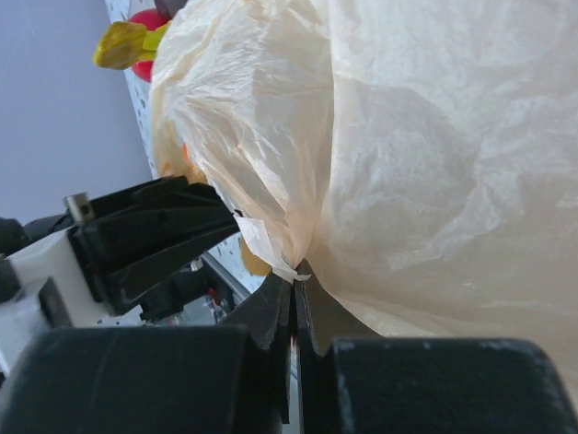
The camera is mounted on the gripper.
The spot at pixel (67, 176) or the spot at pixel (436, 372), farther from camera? spot at pixel (67, 176)
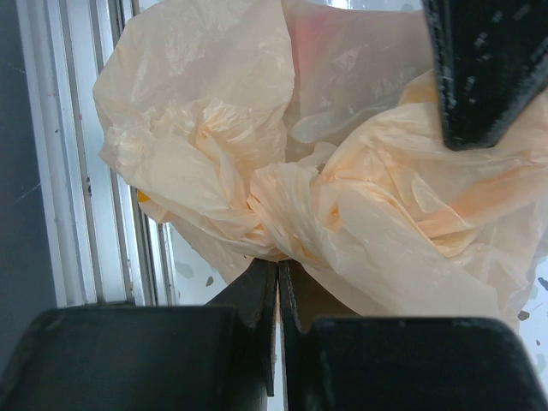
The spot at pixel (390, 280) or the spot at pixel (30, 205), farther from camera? spot at pixel (30, 205)
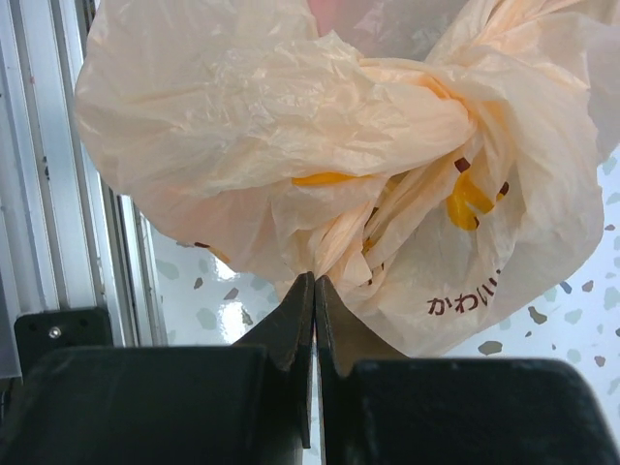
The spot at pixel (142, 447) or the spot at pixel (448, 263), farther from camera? spot at pixel (448, 263)
